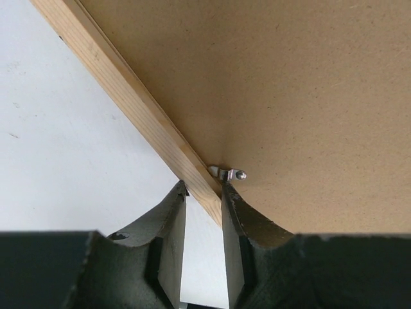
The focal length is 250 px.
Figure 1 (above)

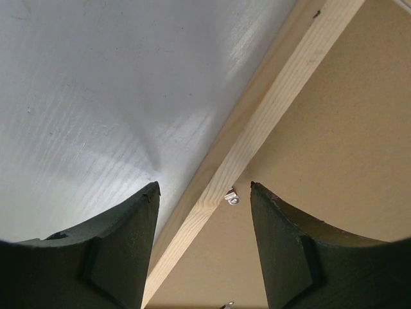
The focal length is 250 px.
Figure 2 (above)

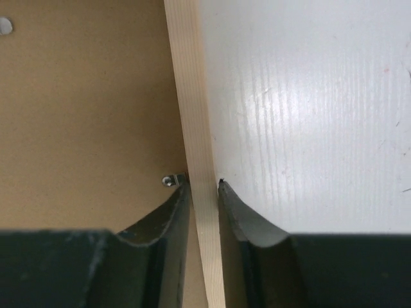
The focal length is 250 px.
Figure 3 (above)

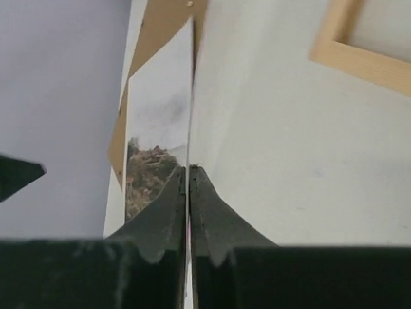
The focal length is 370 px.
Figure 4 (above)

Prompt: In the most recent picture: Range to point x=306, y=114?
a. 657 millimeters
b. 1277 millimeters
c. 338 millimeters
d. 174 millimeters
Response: c.

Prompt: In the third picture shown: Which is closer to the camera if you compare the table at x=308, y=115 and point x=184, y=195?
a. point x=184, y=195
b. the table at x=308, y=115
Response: a.

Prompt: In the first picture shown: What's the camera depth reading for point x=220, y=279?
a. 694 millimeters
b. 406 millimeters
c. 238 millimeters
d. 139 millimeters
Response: c.

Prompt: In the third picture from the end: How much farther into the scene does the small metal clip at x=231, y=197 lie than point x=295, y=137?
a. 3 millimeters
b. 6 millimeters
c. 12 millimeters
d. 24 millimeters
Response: d.

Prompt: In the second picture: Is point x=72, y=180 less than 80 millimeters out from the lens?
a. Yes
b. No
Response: b.

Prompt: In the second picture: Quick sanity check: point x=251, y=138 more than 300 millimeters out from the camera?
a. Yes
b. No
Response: b.

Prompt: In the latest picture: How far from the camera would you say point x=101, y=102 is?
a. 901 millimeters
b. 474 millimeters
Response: a.

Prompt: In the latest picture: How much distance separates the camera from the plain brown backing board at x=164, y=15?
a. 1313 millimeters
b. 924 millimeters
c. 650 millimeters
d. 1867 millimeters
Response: c.

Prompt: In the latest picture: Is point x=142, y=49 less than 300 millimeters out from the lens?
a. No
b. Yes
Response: a.

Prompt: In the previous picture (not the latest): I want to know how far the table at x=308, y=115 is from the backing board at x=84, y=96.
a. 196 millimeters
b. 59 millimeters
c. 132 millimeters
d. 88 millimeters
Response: c.

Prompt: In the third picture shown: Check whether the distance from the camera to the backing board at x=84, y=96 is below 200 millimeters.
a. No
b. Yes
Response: b.

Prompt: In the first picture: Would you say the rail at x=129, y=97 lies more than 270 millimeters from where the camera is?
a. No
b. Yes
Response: a.

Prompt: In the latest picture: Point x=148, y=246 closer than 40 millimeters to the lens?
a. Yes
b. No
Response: b.

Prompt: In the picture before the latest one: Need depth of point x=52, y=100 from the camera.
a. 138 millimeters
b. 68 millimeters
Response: a.

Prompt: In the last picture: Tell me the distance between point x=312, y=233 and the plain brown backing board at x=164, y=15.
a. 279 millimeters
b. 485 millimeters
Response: b.

